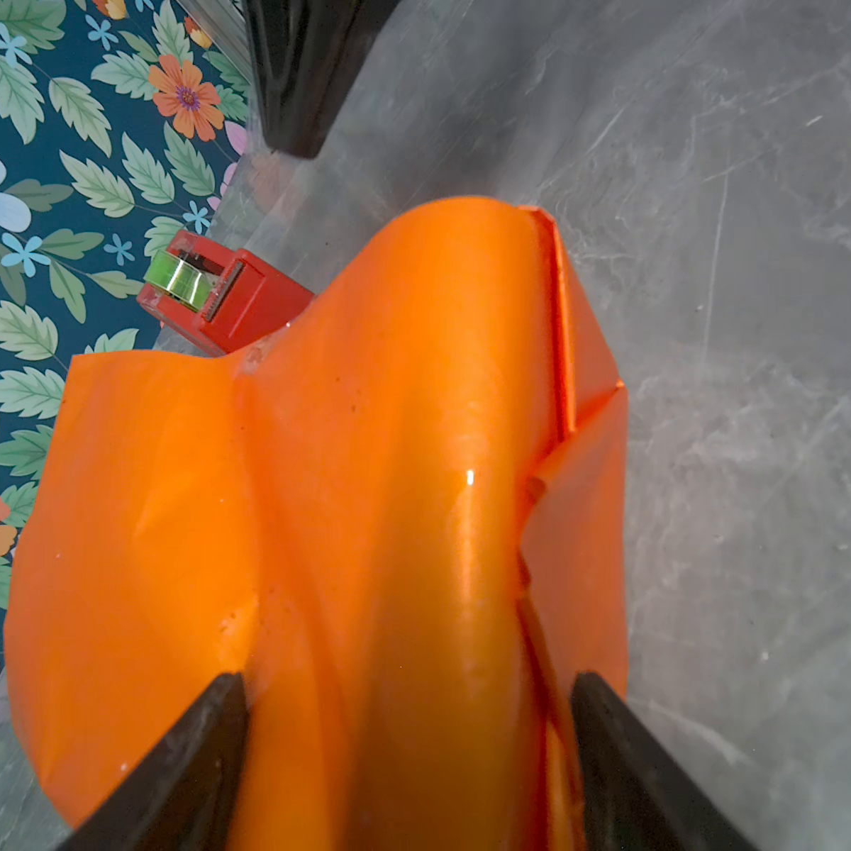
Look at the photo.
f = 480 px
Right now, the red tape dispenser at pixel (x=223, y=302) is 19.7 cm from the gripper tips.
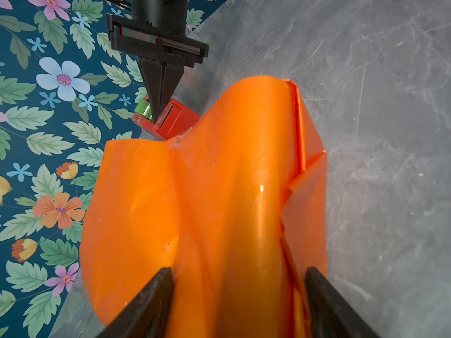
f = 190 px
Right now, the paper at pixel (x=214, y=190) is 4.4 cm from the gripper tips.
